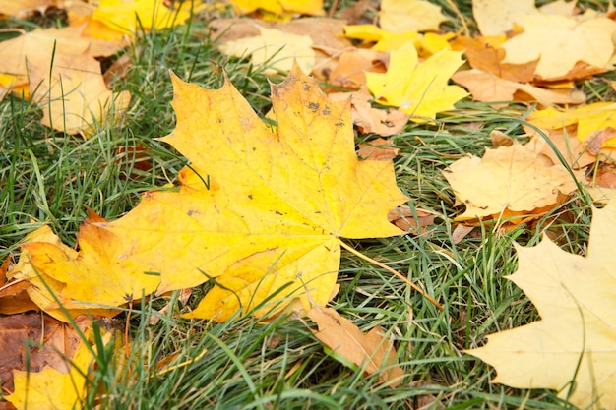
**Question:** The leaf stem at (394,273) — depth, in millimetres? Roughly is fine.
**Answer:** 536

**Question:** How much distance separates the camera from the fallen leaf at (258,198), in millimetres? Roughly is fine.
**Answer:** 523

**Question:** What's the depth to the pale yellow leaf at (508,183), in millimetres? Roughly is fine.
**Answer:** 580

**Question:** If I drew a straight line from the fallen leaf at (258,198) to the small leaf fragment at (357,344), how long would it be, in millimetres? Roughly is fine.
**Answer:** 96

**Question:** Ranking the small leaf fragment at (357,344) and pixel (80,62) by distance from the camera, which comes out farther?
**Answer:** pixel (80,62)

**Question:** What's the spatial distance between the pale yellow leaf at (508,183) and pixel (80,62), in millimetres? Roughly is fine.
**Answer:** 317

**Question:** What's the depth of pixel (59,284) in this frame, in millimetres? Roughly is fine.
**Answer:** 538

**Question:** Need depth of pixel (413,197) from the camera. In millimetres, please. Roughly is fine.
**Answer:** 604

